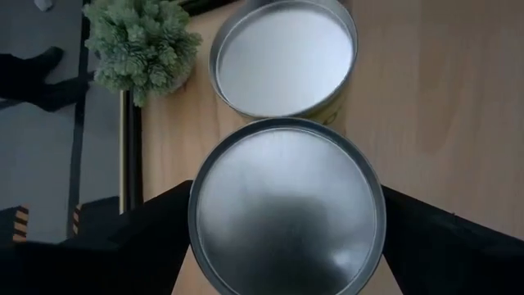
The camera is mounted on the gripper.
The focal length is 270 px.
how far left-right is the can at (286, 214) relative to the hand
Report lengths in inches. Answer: 0.1 inches to the left
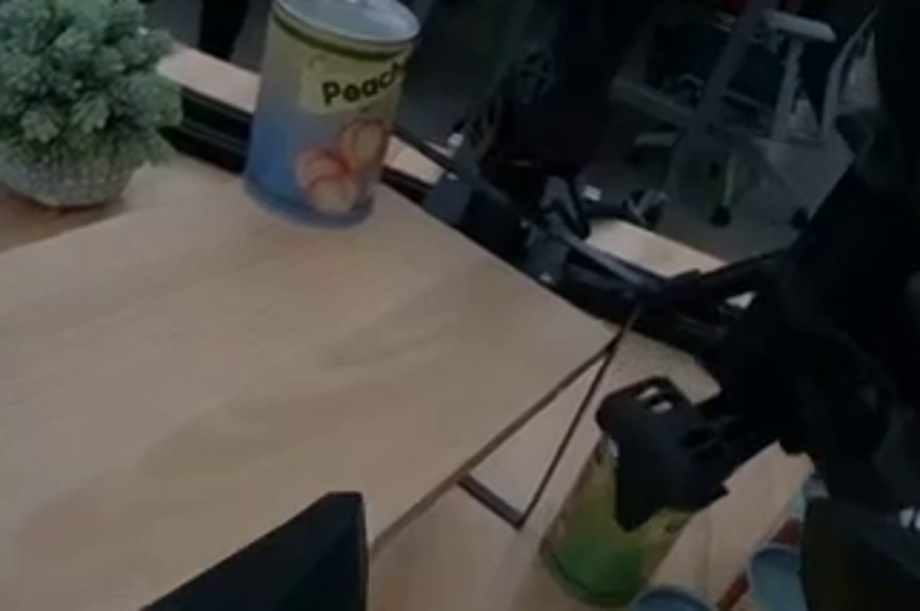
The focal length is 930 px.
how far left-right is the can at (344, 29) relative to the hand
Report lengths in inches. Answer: 3.5 inches to the left
